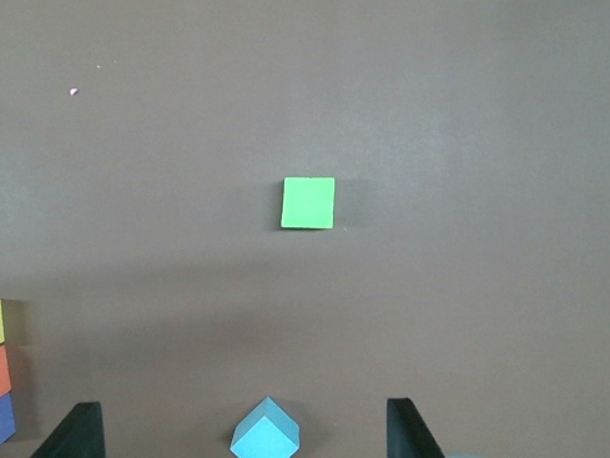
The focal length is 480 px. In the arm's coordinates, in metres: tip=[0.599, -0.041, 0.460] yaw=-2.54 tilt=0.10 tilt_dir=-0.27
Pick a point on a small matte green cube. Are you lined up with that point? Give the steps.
Small matte green cube: pixel (307, 202)
Spot straight below the gripper: (289, 261)
Offset right in the picture ≈ 0.024 m
Offset up in the picture ≈ 0.073 m
Picture right, in the arm's axes = (cos(yaw), sin(yaw)) = (cos(-2.54), sin(-2.54)) = (-0.824, -0.566)
Picture up, in the arm's axes = (-sin(yaw), cos(yaw)) = (0.566, -0.824)
Move = offset right × picture right + offset up × picture up = 0.024 × (-0.824, -0.566) + 0.073 × (0.566, -0.824) = (0.022, -0.074) m
Target = tip + move = (0.599, -0.041) + (0.022, -0.074) = (0.621, -0.115) m
Distance to move = √(0.022² + (-0.074)²) = 0.077 m
Lined up (within 0.02 m)? 0.077 ≥ 0.02, so no
